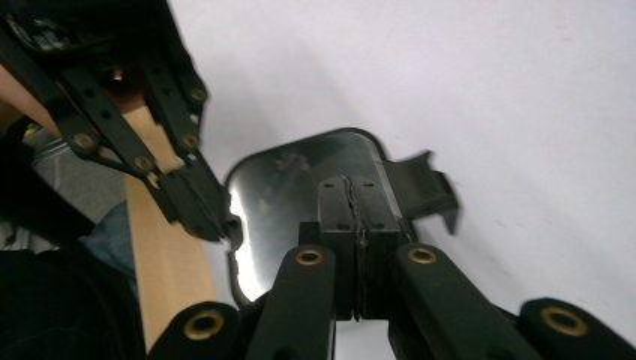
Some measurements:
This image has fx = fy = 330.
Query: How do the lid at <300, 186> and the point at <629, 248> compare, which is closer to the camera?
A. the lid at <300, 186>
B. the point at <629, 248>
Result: A.
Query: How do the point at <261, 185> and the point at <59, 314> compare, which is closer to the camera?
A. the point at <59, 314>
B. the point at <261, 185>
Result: B.
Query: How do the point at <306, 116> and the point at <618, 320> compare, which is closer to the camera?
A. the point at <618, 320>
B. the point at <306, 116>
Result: A.
